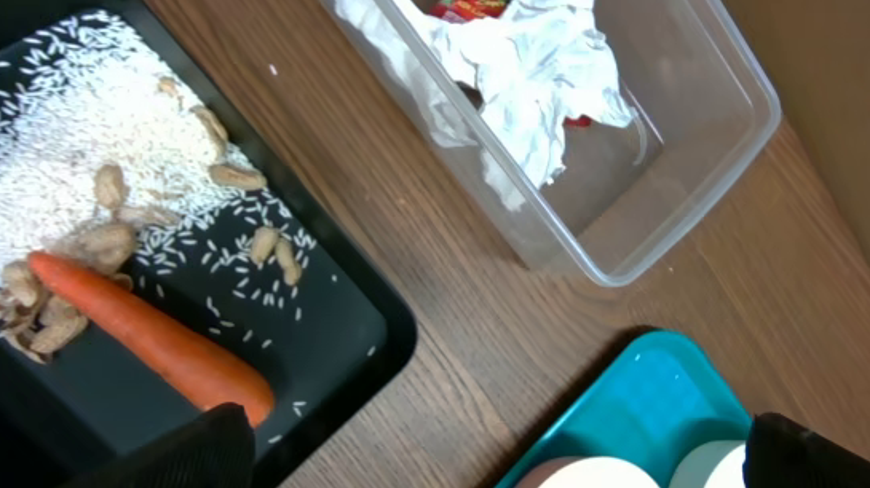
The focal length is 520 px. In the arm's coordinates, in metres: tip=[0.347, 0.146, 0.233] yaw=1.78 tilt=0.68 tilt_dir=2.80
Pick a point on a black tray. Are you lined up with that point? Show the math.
Black tray: at (82, 409)
Where the gripper would land if lowered straight down: (346, 345)
Offset right in the picture ≈ -0.129 m
Offset up in the picture ≈ -0.031 m
Picture right, in the arm's axes = (cos(yaw), sin(yaw)) = (cos(1.78), sin(1.78)) = (-0.208, 0.978)
Picture up, in the arm's axes = (-sin(yaw), cos(yaw)) = (-0.978, -0.208)
Move = offset right × picture right + offset up × picture up = -0.129 × (-0.208, 0.978) + (-0.031) × (-0.978, -0.208) = (0.057, -0.120) m
Goal = tip + move = (0.347, 0.146) + (0.057, -0.120) = (0.404, 0.026) m
Distance to move = √(0.057² + (-0.120)²) = 0.133 m
Lined up (within 0.02 m)? 0.133 ≥ 0.02, so no
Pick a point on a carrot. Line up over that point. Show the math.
Carrot: at (203, 370)
Where the gripper would land if lowered straight down: (346, 345)
Offset right in the picture ≈ -0.073 m
Offset up in the picture ≈ -0.010 m
Picture right, in the arm's axes = (cos(yaw), sin(yaw)) = (cos(1.78), sin(1.78)) = (-0.208, 0.978)
Picture up, in the arm's axes = (-sin(yaw), cos(yaw)) = (-0.978, -0.208)
Move = offset right × picture right + offset up × picture up = -0.073 × (-0.208, 0.978) + (-0.010) × (-0.978, -0.208) = (0.025, -0.069) m
Goal = tip + move = (0.347, 0.146) + (0.025, -0.069) = (0.372, 0.077) m
Distance to move = √(0.025² + (-0.069)²) = 0.073 m
Lined up already (within 0.02 m)? 0.073 ≥ 0.02, so no
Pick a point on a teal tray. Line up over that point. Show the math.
Teal tray: at (656, 407)
Where the gripper would land if lowered straight down: (346, 345)
Offset right in the picture ≈ 0.228 m
Offset up in the picture ≈ -0.050 m
Picture right, in the arm's axes = (cos(yaw), sin(yaw)) = (cos(1.78), sin(1.78)) = (-0.208, 0.978)
Picture up, in the arm's axes = (-sin(yaw), cos(yaw)) = (-0.978, -0.208)
Move = offset right × picture right + offset up × picture up = 0.228 × (-0.208, 0.978) + (-0.050) × (-0.978, -0.208) = (0.001, 0.233) m
Goal = tip + move = (0.347, 0.146) + (0.001, 0.233) = (0.348, 0.379) m
Distance to move = √(0.001² + 0.233²) = 0.233 m
Lined up already (within 0.02 m)? 0.233 ≥ 0.02, so no
